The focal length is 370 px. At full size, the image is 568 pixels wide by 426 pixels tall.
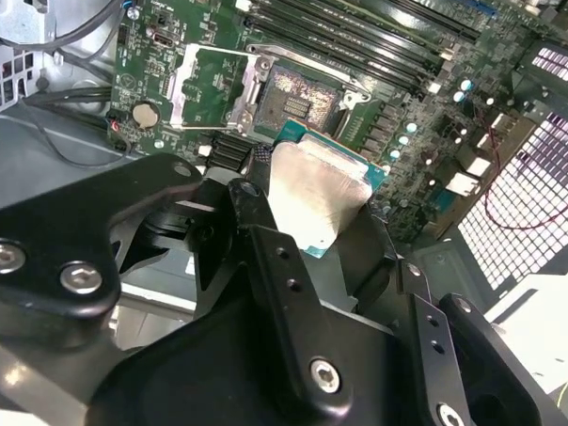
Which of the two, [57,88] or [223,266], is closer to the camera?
[223,266]

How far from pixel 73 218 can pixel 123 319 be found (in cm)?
40.2

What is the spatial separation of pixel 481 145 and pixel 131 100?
285mm

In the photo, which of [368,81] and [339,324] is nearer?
[339,324]

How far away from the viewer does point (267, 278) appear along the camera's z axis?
0.252 feet

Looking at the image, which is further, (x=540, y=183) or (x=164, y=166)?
(x=540, y=183)

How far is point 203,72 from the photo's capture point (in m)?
0.29

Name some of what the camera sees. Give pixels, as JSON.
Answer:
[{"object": "cpu cover", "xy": [182, 84]}]

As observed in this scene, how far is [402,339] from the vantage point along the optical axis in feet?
0.29

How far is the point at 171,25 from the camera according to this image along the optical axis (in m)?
0.27

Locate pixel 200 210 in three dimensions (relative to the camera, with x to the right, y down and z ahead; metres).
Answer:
(-0.023, -0.001, 0.103)

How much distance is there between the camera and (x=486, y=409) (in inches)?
3.56

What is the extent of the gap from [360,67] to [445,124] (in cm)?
8.7

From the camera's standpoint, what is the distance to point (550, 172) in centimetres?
24.4

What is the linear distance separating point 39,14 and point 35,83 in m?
0.13

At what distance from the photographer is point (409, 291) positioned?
0.344 ft

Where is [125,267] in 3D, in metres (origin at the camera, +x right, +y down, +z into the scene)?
(-0.040, 0.014, 0.094)

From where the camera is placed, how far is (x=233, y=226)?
98mm
